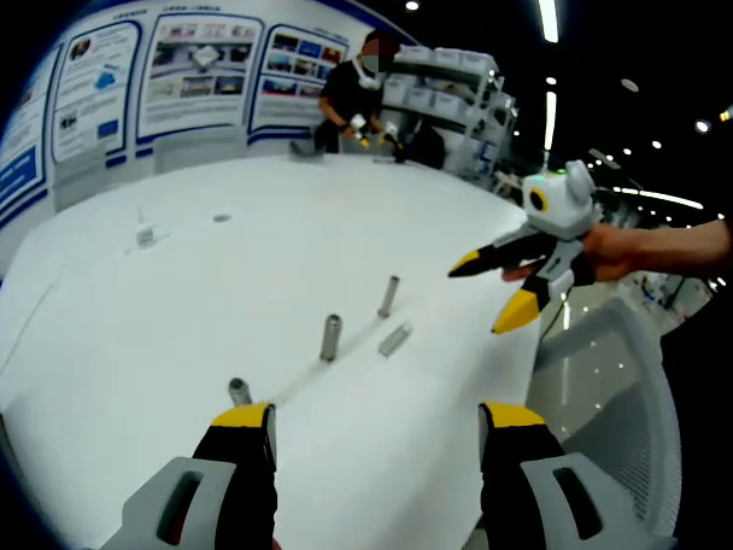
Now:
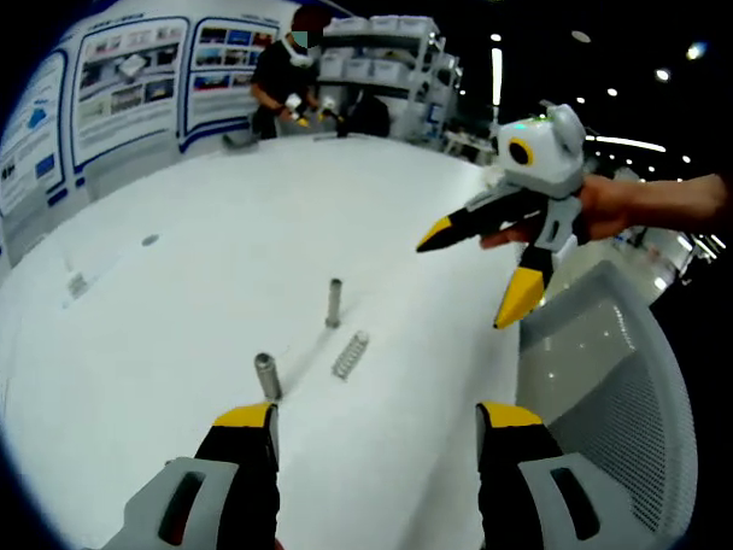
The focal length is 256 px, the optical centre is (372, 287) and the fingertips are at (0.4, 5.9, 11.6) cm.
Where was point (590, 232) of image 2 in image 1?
[595, 273]
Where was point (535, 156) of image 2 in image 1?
[549, 204]
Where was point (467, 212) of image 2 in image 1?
[493, 248]
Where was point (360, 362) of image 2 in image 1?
[401, 347]
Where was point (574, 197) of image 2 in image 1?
[578, 240]
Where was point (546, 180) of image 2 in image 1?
[557, 224]
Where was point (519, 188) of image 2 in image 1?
[537, 231]
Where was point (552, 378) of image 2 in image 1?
[565, 394]
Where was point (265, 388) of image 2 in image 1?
[324, 347]
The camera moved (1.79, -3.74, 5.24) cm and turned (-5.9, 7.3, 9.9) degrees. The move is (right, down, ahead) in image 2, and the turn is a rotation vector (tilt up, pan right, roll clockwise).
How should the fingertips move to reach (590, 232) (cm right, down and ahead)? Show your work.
Match in image 1: (595, 273)
Lens distortion: too large to triangulate
Estimated depth ≈ 18.9 cm
Right of the camera ≈ 22.4 cm
Down from the camera ≈ -5.7 cm
Offset = (right, down, depth) - fingertips = (22.4, -5.7, 18.9) - (0.4, 5.9, 11.6) = (22.0, -11.6, 7.3) cm
Between the fingers? no
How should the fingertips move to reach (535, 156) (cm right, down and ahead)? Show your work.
Match in image 1: (549, 204)
Lens distortion: too large to triangulate
Estimated depth ≈ 15.7 cm
Right of the camera ≈ 13.2 cm
Down from the camera ≈ -10.6 cm
Offset = (right, down, depth) - fingertips = (13.2, -10.6, 15.7) - (0.4, 5.9, 11.6) = (12.8, -16.5, 4.1) cm
Between the fingers? no
